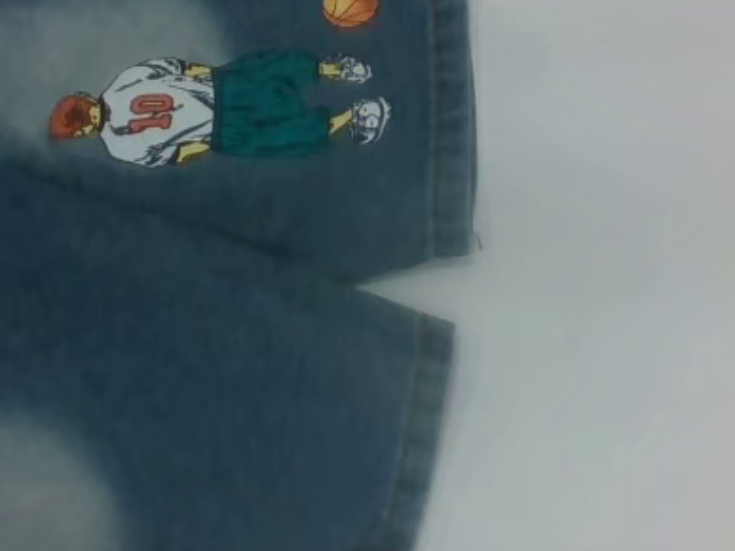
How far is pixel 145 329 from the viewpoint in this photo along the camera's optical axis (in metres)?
0.529

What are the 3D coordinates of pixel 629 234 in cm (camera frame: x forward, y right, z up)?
(53.1, 11.8, 1.8)

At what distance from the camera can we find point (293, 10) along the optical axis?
23.70 inches

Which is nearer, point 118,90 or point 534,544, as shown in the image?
point 534,544

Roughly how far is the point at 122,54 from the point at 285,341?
18.9 centimetres

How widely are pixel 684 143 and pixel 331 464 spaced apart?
0.722 feet

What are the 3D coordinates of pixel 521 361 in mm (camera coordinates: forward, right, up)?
(511, 67, -38)

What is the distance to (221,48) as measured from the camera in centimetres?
59.7

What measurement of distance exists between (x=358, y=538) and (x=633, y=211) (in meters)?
0.194

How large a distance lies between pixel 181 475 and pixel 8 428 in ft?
0.284

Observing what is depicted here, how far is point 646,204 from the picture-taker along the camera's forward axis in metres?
0.536

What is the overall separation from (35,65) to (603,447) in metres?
0.348

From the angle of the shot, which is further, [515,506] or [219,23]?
[219,23]

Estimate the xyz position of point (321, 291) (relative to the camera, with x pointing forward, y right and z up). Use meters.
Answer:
(0.528, -0.021, -0.007)

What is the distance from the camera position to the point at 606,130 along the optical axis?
0.554 meters

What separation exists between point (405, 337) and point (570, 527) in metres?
0.107

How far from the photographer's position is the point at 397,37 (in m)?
0.588

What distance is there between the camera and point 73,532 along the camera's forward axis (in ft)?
1.636

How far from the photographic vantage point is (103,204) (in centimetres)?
55.7

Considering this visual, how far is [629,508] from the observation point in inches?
18.92
